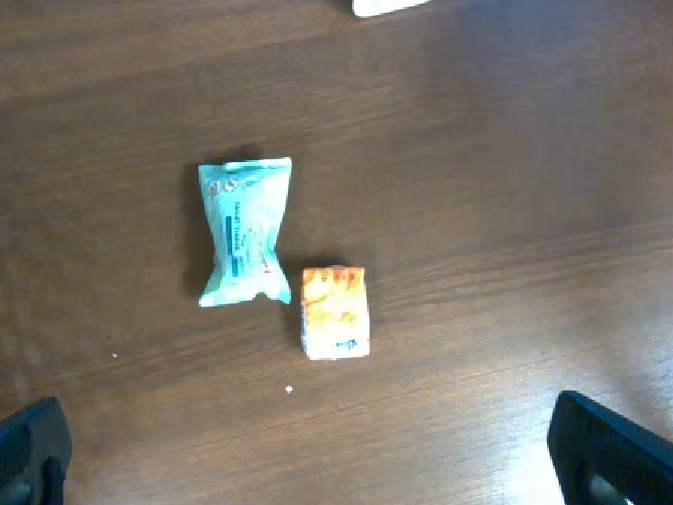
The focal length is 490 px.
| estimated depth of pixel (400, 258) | 17.4 in |
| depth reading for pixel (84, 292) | 16.1 in |
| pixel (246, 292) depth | 15.4 in |
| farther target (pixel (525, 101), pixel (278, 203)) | Pixel (525, 101) |
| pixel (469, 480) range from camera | 17.1 in |
